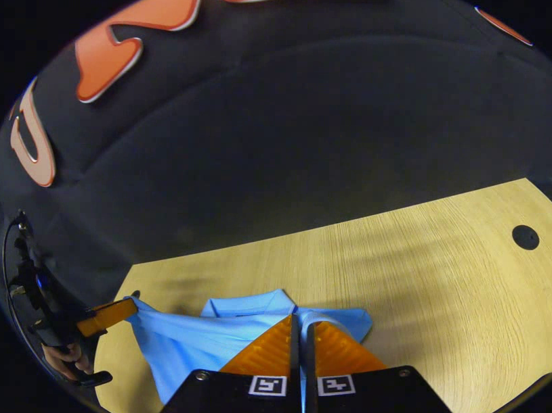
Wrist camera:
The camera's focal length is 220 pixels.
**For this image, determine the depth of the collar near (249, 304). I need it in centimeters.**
27.4 centimeters

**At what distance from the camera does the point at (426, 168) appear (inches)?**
9.3 inches

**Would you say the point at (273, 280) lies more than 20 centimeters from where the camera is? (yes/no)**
Yes

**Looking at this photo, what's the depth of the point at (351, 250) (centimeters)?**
29.1 centimeters

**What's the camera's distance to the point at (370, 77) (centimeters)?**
15.5 centimeters

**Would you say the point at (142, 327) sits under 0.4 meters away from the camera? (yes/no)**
Yes

